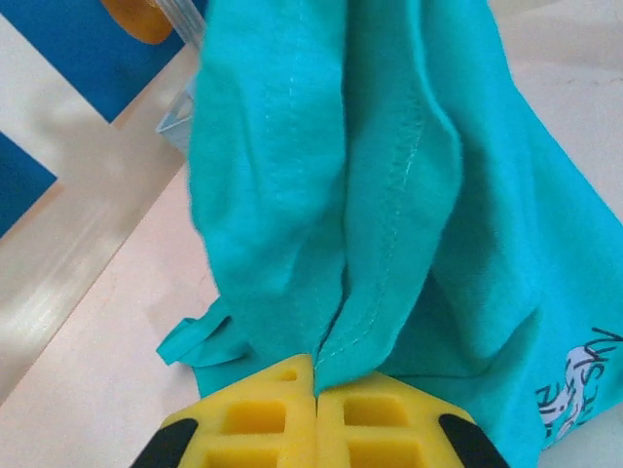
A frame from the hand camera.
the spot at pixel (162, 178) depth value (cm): 69
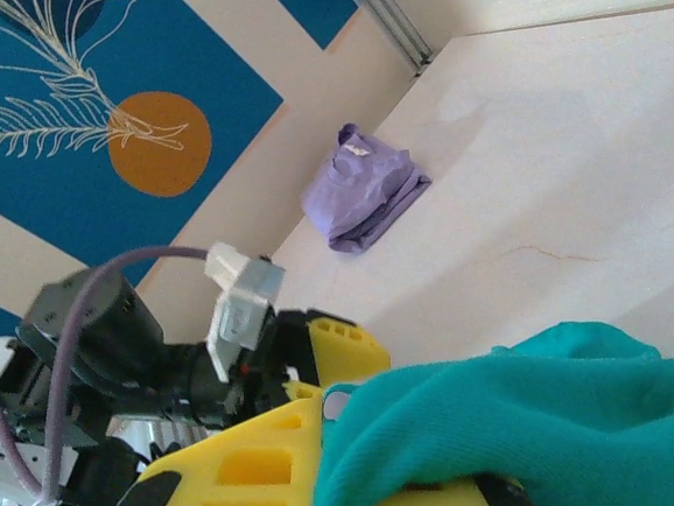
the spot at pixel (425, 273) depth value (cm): 49
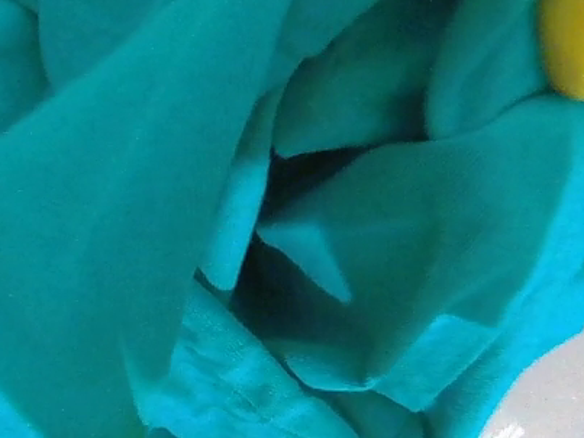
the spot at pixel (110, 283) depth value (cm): 10
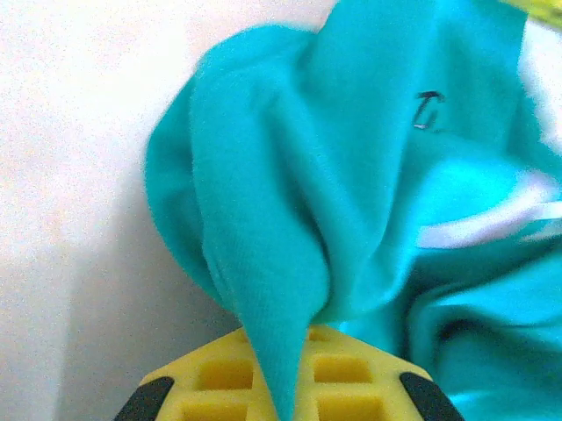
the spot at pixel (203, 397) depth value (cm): 6
